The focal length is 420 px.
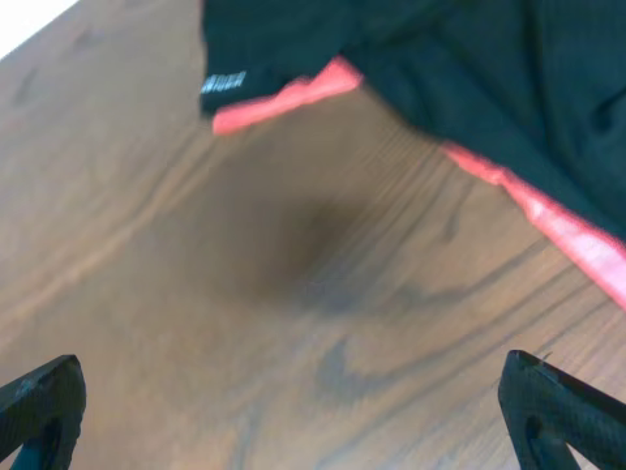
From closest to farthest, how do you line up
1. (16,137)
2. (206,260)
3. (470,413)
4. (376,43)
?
(470,413)
(206,260)
(376,43)
(16,137)

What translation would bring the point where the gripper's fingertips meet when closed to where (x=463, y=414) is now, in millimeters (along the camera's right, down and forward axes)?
(95, 73, 163)

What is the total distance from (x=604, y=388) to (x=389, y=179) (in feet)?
0.610

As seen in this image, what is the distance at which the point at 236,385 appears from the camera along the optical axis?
28.8cm

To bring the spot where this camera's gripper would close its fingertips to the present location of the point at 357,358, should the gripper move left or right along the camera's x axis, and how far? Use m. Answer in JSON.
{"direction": "right", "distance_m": 0.035}

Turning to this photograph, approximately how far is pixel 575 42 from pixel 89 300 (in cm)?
42.2

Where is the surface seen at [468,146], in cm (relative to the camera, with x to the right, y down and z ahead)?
(11.3, -6.4, 31.5)

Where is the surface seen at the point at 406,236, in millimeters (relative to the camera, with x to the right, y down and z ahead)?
(66, 1, 307)

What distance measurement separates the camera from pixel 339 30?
0.368m

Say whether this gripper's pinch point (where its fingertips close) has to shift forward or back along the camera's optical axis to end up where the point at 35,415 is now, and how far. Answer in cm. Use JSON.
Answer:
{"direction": "back", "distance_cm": 1.8}

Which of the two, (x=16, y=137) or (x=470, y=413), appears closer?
(x=470, y=413)

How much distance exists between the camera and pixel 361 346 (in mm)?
283

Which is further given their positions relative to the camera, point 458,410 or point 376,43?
point 376,43

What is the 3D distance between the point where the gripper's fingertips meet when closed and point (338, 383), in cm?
19.4

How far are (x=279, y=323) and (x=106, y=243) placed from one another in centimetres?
17.3

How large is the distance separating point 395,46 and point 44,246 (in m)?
0.354

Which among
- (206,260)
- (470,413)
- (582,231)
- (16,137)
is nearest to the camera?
(470,413)

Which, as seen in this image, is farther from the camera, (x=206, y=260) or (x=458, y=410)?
(x=206, y=260)

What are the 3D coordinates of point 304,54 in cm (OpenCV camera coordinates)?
(-0.8, -15.8, 36.8)

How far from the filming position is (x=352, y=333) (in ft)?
0.943

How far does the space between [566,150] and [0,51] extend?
1.934ft

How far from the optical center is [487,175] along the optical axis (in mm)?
311

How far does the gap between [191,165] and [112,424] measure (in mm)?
215

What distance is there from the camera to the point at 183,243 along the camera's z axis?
340 mm

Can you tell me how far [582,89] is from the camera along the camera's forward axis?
0.299m

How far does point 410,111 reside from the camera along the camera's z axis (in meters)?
0.338

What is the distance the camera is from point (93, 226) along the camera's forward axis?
1.194ft
